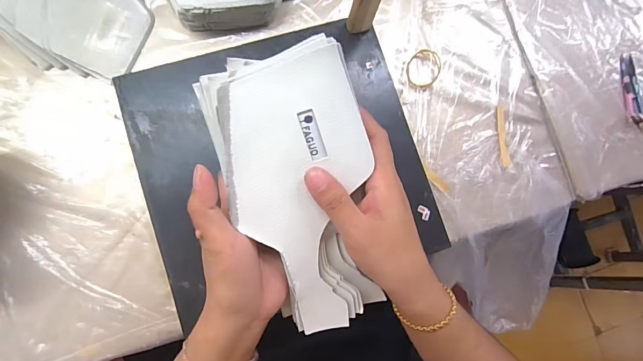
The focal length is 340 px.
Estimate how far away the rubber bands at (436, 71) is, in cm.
44.2
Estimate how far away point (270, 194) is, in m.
0.24
